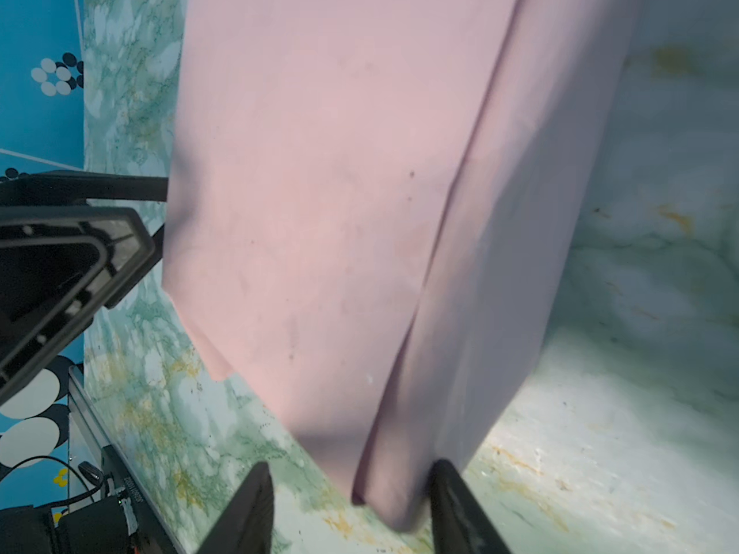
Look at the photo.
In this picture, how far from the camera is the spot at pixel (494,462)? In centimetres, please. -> about 16 cm
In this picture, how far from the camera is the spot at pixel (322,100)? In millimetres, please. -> about 89 mm
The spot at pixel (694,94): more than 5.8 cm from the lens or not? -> yes
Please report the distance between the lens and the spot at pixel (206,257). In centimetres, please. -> about 13 cm
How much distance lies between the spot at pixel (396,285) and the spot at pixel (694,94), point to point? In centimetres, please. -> about 10 cm
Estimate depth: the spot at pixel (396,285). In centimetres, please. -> about 8 cm
